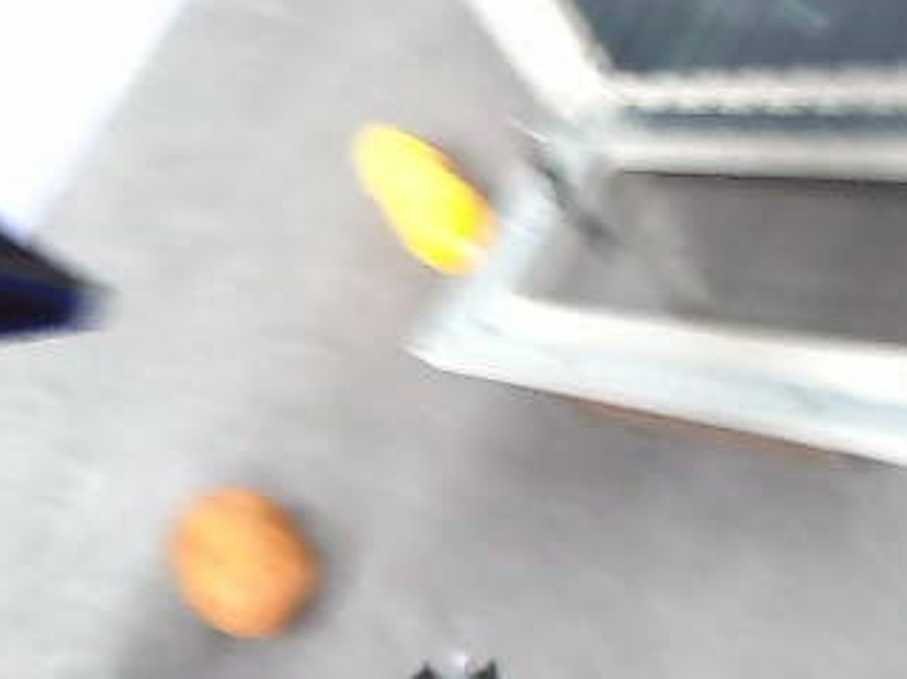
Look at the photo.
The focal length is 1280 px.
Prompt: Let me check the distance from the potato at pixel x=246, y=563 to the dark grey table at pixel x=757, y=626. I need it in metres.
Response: I get 0.24 metres.

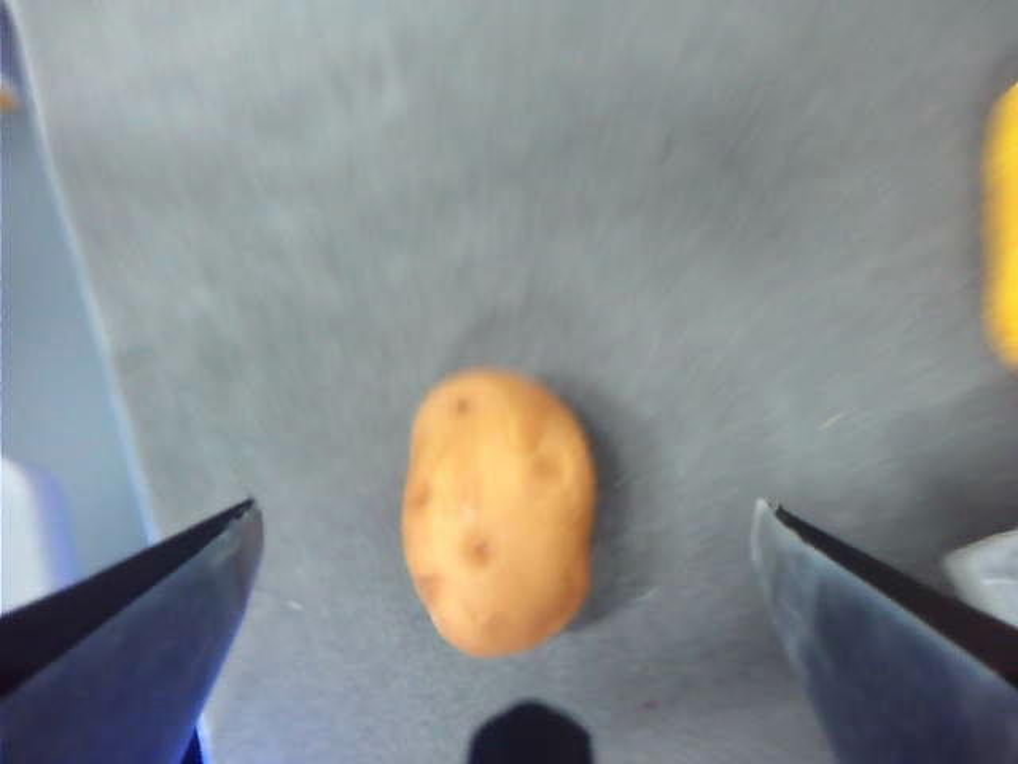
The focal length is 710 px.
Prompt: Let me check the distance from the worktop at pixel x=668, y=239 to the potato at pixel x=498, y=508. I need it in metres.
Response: I get 0.14 metres.

